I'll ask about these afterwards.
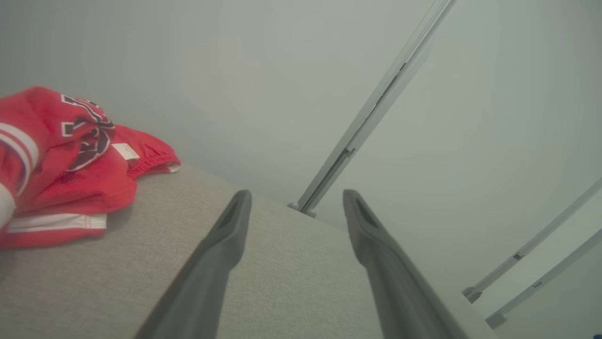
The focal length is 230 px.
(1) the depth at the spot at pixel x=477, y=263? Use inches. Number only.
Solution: 40.5
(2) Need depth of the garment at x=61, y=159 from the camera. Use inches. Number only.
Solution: 7.4
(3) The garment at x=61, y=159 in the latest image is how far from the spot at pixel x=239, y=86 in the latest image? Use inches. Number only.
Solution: 18.6
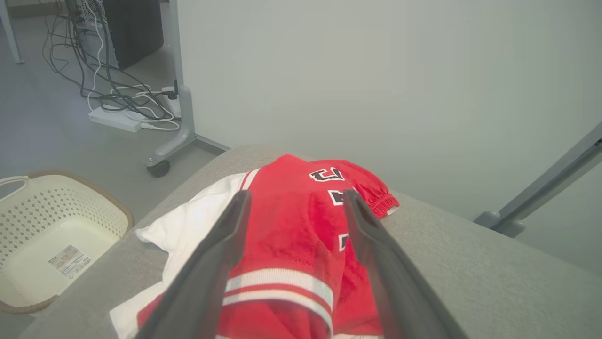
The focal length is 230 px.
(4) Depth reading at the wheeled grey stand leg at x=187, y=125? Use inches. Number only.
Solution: 30.4
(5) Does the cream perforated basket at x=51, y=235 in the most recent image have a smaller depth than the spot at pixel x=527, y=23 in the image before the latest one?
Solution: Yes.
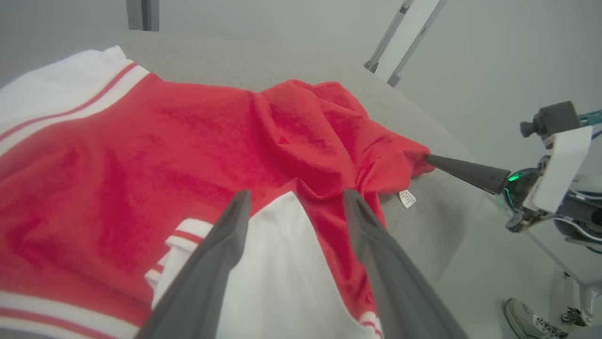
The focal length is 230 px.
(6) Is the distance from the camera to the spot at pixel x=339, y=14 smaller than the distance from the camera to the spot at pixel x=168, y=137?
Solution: No.
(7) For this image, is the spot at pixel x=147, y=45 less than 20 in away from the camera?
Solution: Yes.
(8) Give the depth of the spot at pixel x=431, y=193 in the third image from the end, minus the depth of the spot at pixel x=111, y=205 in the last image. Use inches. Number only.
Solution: 27.3
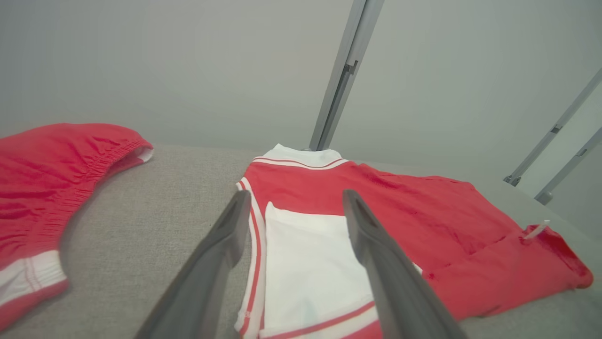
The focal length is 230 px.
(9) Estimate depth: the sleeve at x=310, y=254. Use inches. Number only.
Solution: 7.7
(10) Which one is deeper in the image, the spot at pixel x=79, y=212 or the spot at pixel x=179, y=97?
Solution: spot at pixel x=179, y=97
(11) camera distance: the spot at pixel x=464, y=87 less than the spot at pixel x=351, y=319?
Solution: No.
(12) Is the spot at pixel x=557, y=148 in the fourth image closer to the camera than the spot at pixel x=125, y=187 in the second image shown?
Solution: No.
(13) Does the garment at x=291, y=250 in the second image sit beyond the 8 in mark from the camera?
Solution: No.
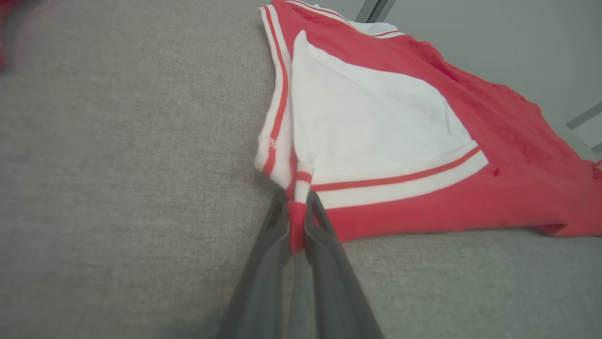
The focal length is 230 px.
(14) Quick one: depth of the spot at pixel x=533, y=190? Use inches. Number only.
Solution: 5.7
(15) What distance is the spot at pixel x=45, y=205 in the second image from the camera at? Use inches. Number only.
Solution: 19.9
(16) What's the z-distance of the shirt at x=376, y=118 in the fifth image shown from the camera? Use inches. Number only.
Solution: 5.6
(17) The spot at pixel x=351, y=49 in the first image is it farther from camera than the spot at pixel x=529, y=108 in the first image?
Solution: No.
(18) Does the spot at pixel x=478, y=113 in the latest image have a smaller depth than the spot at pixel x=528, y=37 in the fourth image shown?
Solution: Yes.
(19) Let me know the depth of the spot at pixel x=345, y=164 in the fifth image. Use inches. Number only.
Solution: 4.7
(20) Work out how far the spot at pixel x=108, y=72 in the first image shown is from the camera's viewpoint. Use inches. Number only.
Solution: 21.5
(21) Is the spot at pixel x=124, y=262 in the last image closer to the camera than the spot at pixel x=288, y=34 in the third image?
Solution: Yes.
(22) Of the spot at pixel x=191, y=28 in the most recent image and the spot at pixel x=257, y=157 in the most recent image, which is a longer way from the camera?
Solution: spot at pixel x=191, y=28 in the most recent image
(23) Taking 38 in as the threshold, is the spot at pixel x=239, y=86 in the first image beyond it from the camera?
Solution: No.
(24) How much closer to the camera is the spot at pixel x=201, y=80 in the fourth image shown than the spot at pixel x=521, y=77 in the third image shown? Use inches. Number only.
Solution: 11.4
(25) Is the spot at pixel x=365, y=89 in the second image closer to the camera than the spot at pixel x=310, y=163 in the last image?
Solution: No.
